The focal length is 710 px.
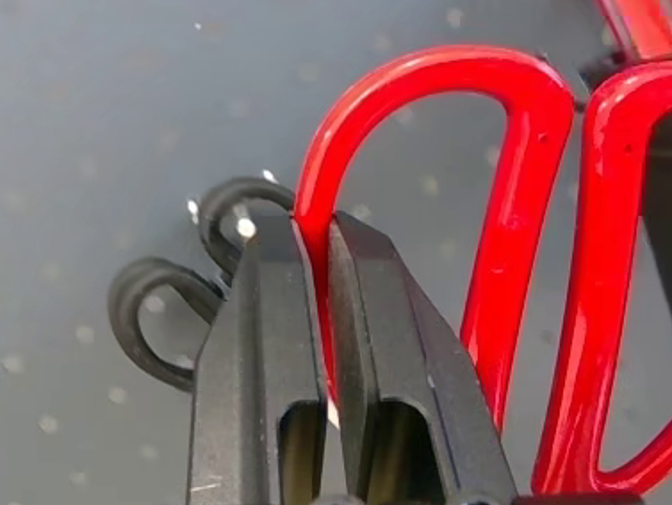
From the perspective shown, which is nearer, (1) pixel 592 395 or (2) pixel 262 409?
(2) pixel 262 409

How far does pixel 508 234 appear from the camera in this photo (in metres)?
0.135

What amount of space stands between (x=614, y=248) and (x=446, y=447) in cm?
6.6

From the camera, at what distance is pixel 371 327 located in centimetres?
10.3

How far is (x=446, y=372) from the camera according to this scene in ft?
0.321

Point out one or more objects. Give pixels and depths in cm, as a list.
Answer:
- red-handled scissors (596, 272): 13.7 cm

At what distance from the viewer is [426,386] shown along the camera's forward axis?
0.095 meters

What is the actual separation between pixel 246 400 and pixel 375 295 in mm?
28

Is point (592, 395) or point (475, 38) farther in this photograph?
point (475, 38)

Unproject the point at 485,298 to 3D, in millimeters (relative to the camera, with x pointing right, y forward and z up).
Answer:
(29, 141, -9)

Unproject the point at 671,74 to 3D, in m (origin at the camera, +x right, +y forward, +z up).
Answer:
(0.059, 0.127, 0.032)

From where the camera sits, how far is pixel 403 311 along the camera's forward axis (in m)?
0.108

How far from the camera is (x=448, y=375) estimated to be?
9.7 cm

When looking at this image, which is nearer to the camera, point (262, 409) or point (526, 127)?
point (262, 409)

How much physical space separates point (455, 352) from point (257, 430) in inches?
1.21

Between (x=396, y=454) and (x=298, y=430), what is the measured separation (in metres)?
0.015

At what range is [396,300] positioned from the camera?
0.110 metres

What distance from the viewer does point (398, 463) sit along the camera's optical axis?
0.320 feet
